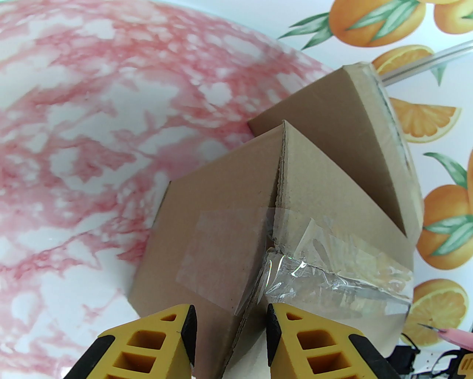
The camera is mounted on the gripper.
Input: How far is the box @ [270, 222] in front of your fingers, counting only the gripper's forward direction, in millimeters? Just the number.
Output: 25
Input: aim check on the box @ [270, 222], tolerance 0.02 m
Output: No.
